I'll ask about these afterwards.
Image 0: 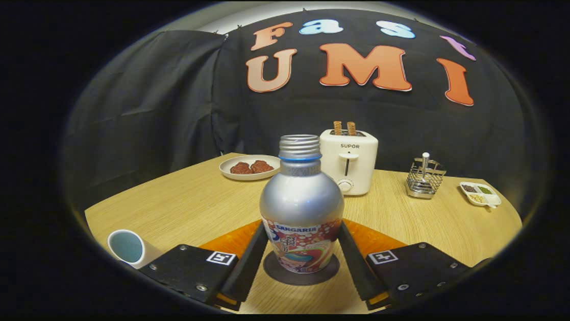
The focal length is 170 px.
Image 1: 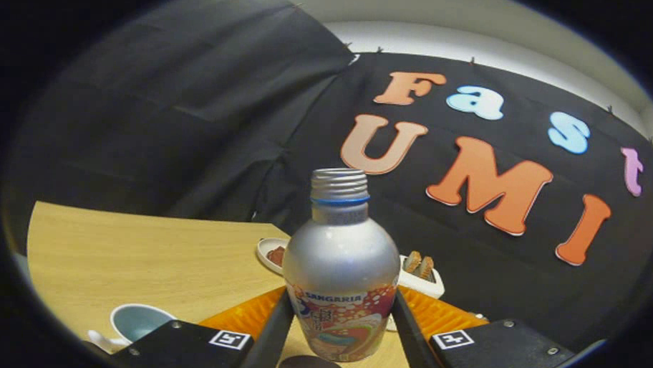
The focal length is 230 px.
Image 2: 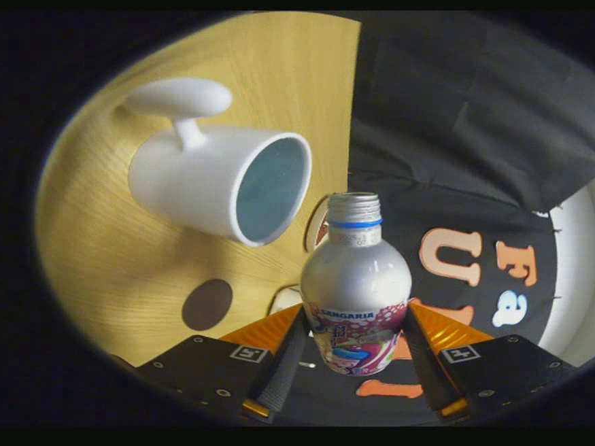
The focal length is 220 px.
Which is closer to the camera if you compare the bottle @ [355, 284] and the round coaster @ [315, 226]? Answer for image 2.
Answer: Between the bottle @ [355, 284] and the round coaster @ [315, 226], the one closer to the camera is the bottle.
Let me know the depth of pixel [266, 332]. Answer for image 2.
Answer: The distance between the lens and pixel [266, 332] is 0.107 m.
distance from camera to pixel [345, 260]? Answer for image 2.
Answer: Relative to the camera, pixel [345, 260] sits at a depth of 0.105 m.
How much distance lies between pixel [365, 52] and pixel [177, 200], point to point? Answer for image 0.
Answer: Pixel [365, 52] and pixel [177, 200] sit about 0.926 m from each other.
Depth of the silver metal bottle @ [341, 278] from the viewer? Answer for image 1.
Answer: The silver metal bottle @ [341, 278] lies at roughly 0.097 m from the camera.
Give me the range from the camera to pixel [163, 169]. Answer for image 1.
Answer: Pixel [163, 169] sits 0.667 m from the camera.
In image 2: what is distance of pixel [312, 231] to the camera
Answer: From where the picture was taken, pixel [312, 231] is about 0.565 m away.
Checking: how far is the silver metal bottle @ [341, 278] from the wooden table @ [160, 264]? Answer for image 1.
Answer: The straight-line distance between the silver metal bottle @ [341, 278] and the wooden table @ [160, 264] is 0.420 m.
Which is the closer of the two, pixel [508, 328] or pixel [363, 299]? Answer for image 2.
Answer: Of pixel [508, 328] and pixel [363, 299], the shallower in depth is pixel [363, 299].
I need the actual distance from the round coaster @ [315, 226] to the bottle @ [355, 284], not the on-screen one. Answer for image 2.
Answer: The round coaster @ [315, 226] and the bottle @ [355, 284] sit about 0.467 m from each other.
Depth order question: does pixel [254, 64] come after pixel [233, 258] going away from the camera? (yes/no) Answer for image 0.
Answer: Yes.
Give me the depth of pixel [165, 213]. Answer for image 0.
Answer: Along the camera's viewing axis, pixel [165, 213] is 0.311 m out.
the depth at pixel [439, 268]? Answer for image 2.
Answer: Pixel [439, 268] has a depth from the camera of 0.776 m.
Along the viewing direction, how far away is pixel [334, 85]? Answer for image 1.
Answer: Seen from the camera, pixel [334, 85] lies at a depth of 1.057 m.
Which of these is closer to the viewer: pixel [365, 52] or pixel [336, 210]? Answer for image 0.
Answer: Comparing pixel [365, 52] with pixel [336, 210], the nearer to the camera is pixel [336, 210].
